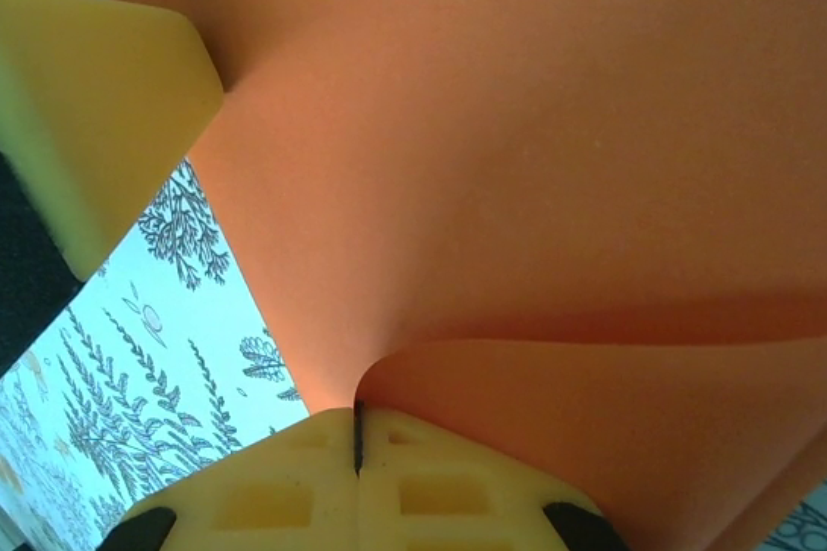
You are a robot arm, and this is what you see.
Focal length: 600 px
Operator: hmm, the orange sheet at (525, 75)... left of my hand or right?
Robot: Right, I think.
